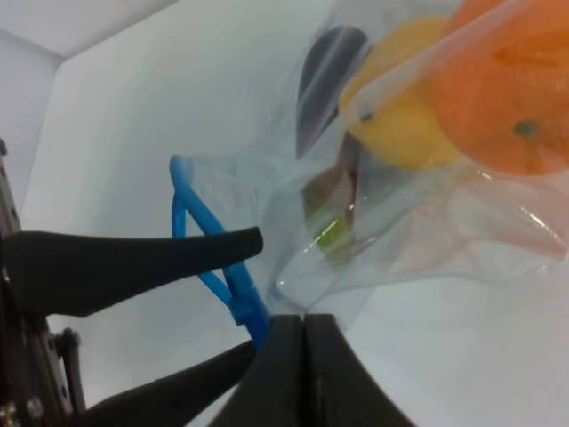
Given pixel x=37, y=214 and pixel x=554, y=334, the farther one from the lens is pixel x=37, y=214.
The Euclidean distance from pixel x=458, y=335 to pixel x=372, y=320 measures 53 mm.
Measured from the camera, the closer of pixel x=309, y=44 and pixel x=372, y=320 is pixel x=372, y=320.
The distance of pixel x=309, y=44 from pixel x=399, y=383 is about 244 mm.
